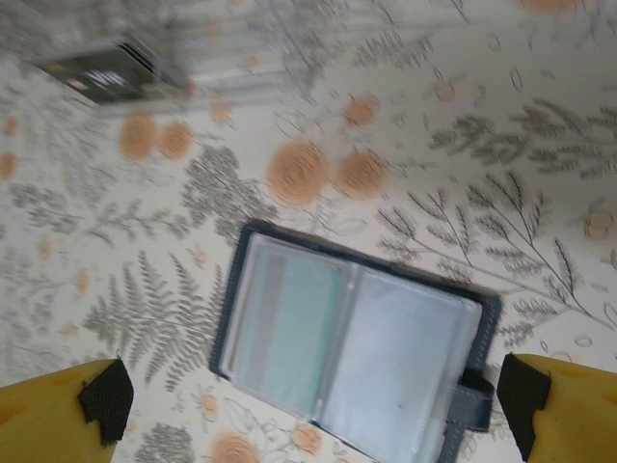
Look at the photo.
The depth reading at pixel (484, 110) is 19.7cm.
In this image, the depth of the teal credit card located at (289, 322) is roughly 22.5cm.
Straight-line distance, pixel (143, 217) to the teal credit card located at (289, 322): 14.9cm.
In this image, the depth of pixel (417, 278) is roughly 20.3cm.
